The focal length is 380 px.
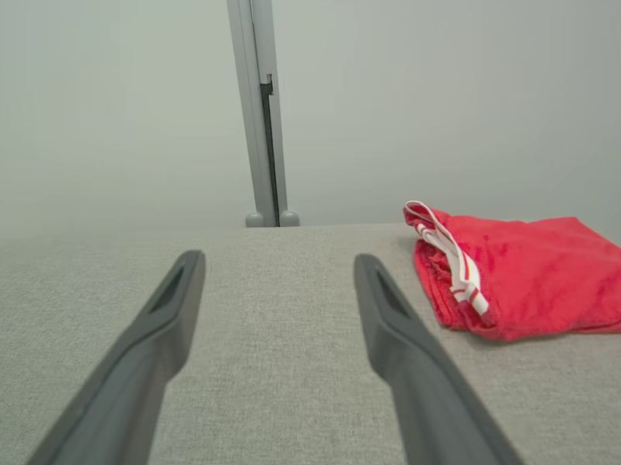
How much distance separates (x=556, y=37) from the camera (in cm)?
58.7

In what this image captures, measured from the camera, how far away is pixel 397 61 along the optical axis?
2.018 feet

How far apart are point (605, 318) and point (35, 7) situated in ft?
2.824

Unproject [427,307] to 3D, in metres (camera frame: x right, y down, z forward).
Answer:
(0.096, 0.063, 0.320)

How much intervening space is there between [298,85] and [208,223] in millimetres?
325

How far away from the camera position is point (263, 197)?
0.745 meters

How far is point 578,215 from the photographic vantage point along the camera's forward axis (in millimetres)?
726

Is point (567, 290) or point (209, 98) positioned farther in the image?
point (209, 98)

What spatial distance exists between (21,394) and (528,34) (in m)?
0.758

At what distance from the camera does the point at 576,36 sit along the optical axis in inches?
23.04

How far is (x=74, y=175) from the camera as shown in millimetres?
734

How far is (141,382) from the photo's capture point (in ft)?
0.216

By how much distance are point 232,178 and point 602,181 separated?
0.667 m

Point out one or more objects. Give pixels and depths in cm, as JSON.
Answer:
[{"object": "folded red garment", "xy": [549, 278], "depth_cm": 31.7}]

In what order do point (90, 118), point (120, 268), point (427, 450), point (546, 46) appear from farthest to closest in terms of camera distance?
point (90, 118)
point (546, 46)
point (120, 268)
point (427, 450)

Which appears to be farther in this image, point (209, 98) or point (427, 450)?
point (209, 98)

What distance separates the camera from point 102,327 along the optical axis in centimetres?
31.2

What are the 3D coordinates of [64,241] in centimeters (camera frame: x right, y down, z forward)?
(-32.8, 1.1, 47.9)
